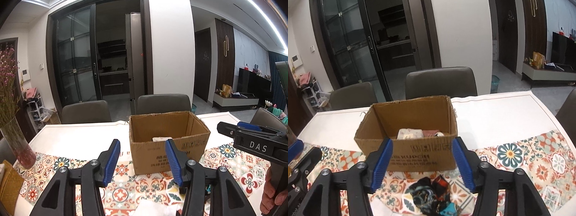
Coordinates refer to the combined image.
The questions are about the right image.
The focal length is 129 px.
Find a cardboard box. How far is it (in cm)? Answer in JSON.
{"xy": [420, 156], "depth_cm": 27.5}
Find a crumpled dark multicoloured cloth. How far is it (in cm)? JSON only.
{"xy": [434, 197], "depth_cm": 21.9}
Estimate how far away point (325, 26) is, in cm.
114.5
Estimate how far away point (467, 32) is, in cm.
110.5
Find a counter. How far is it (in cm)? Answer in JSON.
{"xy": [493, 112], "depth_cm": 47.7}
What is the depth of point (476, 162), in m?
0.079
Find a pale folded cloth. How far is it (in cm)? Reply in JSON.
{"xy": [409, 134], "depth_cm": 37.1}
